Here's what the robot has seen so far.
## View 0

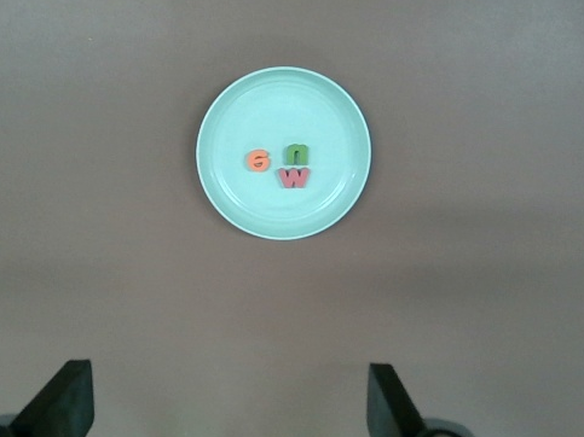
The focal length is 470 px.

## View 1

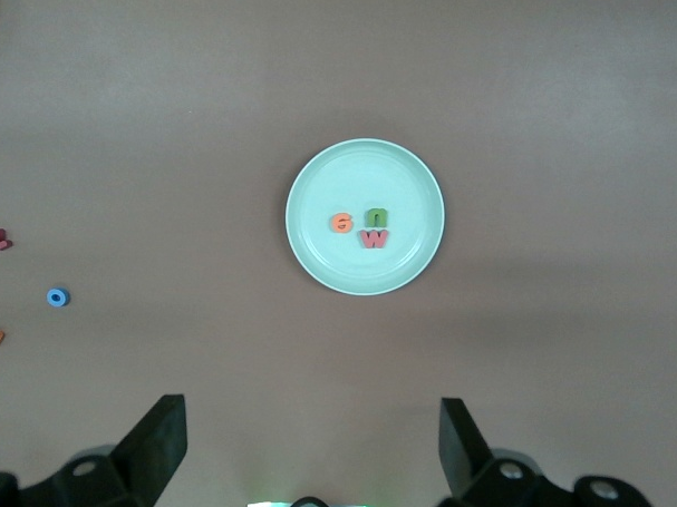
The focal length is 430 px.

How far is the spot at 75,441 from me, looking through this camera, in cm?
Roughly 64.3 cm from the viewpoint.
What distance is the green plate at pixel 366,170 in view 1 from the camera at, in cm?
Estimated at 54.6 cm.
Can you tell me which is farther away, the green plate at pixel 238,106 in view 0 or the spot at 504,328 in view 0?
It's the spot at 504,328 in view 0.
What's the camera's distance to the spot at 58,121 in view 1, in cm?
It's 53.8 cm away.
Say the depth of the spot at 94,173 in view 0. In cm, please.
54.8 cm from the camera.
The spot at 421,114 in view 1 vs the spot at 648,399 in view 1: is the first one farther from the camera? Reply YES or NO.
NO
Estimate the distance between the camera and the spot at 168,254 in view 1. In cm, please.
That's 57.8 cm.
